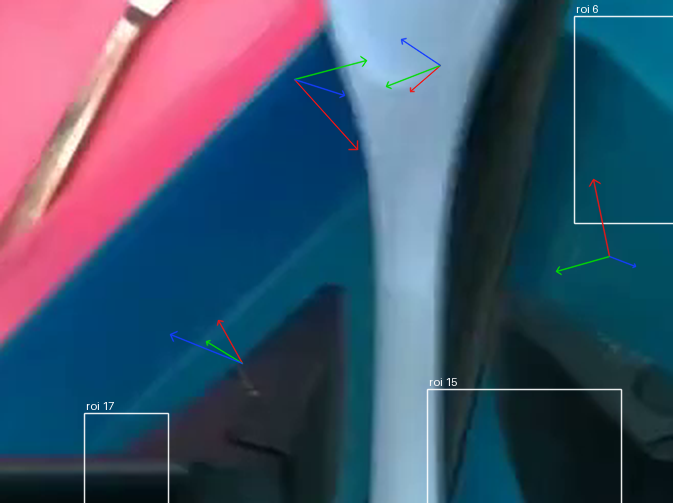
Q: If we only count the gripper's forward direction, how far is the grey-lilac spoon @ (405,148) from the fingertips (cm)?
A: Around 2.4 centimetres forward.
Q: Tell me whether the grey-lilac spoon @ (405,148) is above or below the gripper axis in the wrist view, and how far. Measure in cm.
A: Jog 2.2 centimetres up.
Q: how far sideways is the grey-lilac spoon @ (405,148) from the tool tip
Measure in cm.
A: 0.3 centimetres left, roughly.
